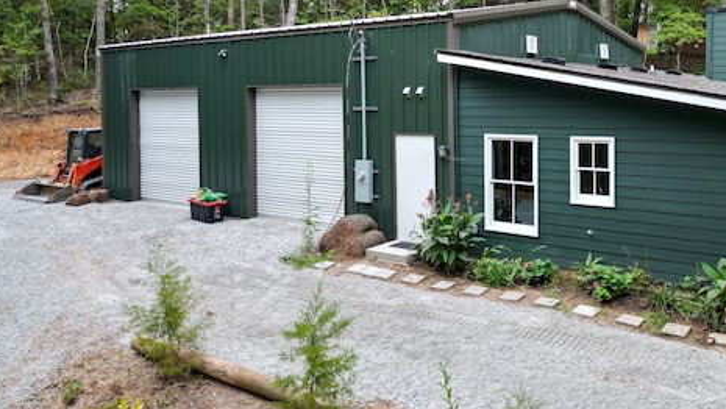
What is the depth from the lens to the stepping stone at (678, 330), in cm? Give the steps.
Edges: (661, 328), (689, 332)
Actual size parallel to the image plane ≈ 27.9 cm
Apparent size = √((689 - 661)² + (332 - 328)²) = 28 px
Focal length ≈ 560 px
Distance from the camera = focal length · actual size / apparent size = 560 · 27.9 / 28 = 558.0 cm
